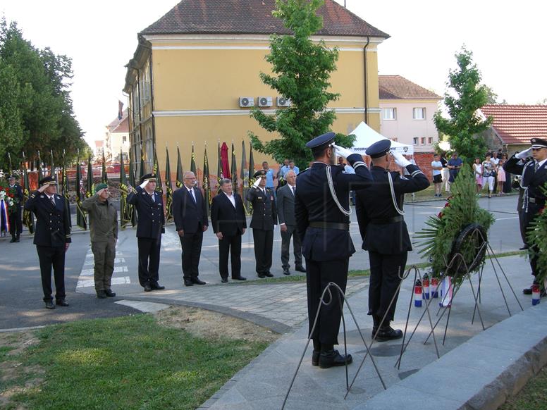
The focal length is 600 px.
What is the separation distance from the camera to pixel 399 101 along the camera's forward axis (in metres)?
62.8

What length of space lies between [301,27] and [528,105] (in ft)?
91.2

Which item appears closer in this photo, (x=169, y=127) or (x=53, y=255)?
(x=53, y=255)

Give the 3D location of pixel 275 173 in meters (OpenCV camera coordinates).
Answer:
(0.12, -1.57, 30.02)

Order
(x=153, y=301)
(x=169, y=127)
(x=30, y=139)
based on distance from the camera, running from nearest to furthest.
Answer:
(x=153, y=301) → (x=169, y=127) → (x=30, y=139)

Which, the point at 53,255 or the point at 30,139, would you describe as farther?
the point at 30,139

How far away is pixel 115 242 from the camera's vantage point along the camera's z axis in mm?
10489

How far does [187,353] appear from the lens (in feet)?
20.1

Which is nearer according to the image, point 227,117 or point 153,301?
point 153,301

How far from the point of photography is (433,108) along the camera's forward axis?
64119 millimetres

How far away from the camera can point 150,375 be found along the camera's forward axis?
5425 mm

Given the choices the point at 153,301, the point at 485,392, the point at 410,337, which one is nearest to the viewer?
the point at 485,392

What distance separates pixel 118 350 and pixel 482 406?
371cm

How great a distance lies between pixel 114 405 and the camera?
4782 millimetres

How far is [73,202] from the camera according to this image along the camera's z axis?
30987 mm

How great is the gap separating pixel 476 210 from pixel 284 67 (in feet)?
60.1

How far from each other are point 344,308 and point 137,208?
15.5ft

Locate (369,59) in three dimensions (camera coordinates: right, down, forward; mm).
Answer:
(5353, -8156, 33578)

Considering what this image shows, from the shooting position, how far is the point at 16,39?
4329 cm

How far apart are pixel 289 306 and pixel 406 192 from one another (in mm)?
2700

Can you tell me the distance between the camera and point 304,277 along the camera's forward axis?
1080cm

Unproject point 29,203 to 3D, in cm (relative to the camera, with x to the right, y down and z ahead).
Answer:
(-385, -2, 949)

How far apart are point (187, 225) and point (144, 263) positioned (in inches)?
41.6
